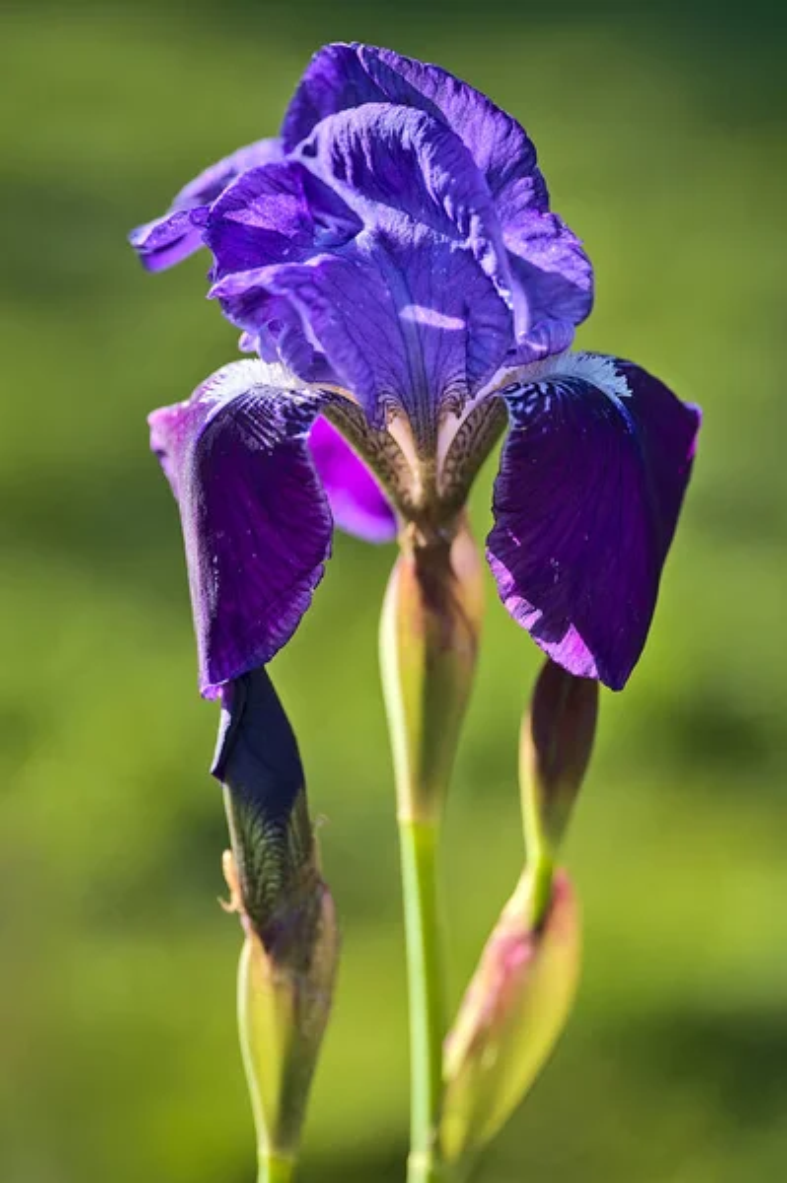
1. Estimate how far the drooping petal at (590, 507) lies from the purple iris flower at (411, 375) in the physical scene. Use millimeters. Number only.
48
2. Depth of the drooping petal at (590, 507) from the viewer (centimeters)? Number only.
48.5
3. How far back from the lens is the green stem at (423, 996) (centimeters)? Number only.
51.4
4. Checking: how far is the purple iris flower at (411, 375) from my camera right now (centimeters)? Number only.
51.1
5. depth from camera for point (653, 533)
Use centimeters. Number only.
49.4
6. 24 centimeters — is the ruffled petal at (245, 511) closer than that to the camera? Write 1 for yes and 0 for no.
0
